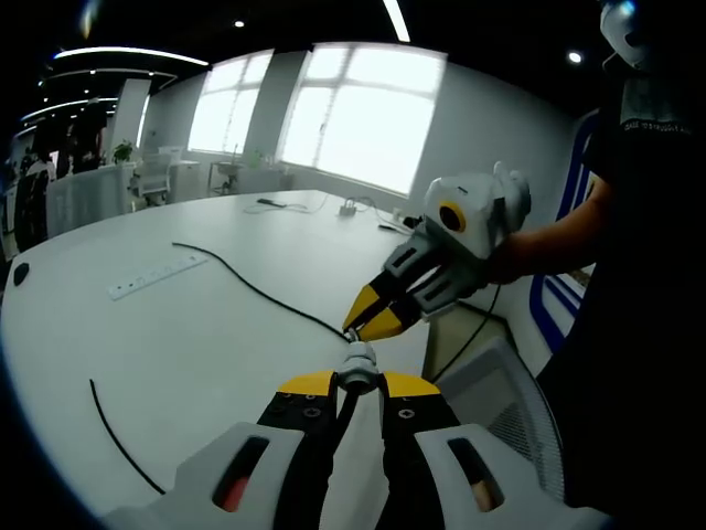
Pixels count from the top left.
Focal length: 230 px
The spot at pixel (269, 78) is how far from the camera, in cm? 239.7
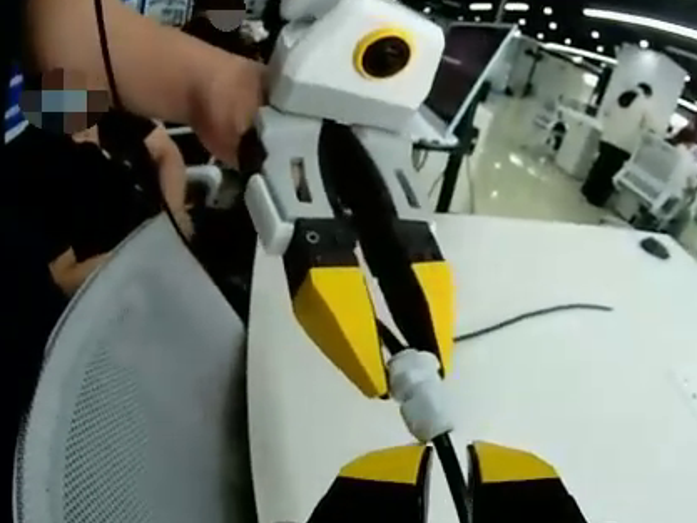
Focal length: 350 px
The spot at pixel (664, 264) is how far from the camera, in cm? 63.8
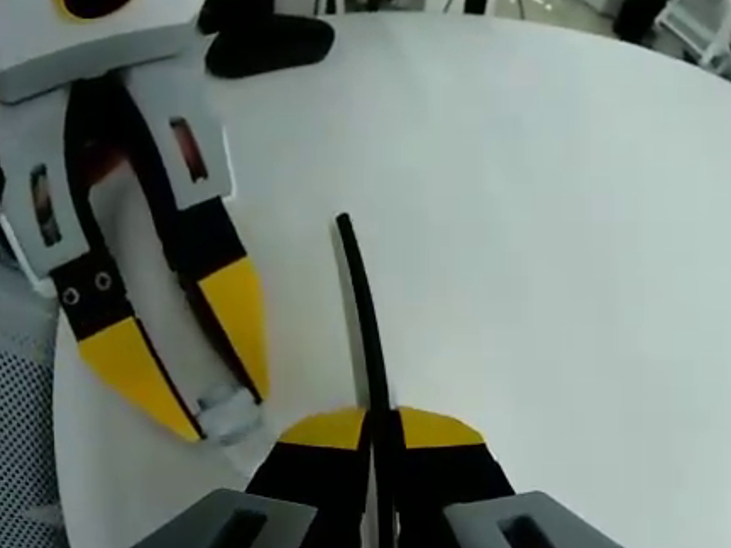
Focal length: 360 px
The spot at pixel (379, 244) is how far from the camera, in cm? 16.1
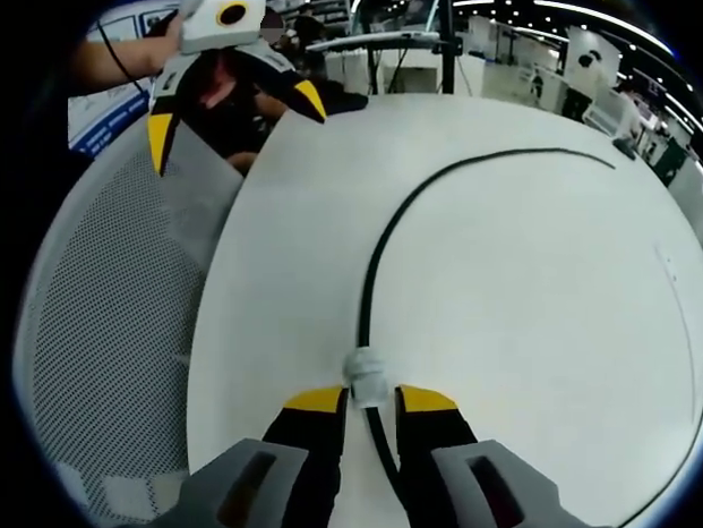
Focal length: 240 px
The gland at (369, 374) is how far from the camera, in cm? 11.4
